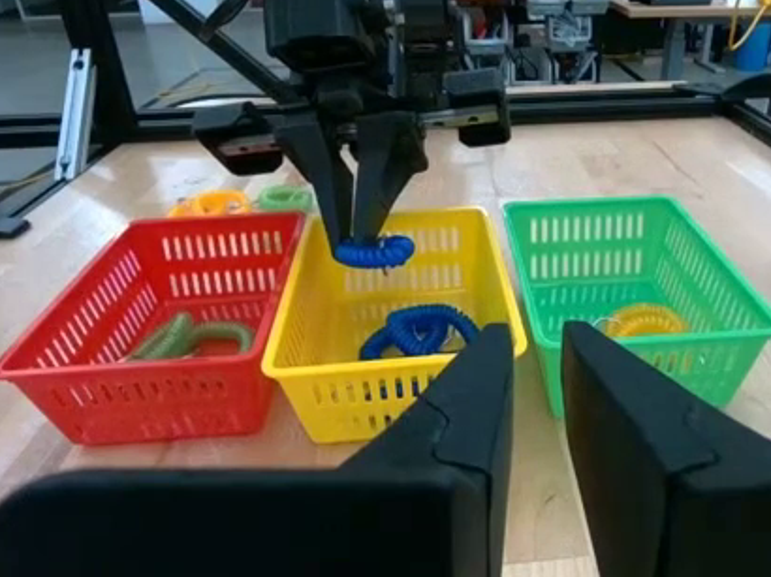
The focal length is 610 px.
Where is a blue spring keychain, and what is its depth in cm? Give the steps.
Pixel: (371, 252)
Endpoints: (335, 251), (412, 251)
Span in the image = 412 − 335 = 77 px
True span ≈ 4.0 cm
Distance = focal length × true span / span in the image = 610 × 4.0 / 77 = 31.7 cm
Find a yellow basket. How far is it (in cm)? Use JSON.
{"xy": [320, 393], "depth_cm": 25.6}
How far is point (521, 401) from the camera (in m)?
0.31
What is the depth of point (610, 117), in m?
0.72
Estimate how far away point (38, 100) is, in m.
2.94
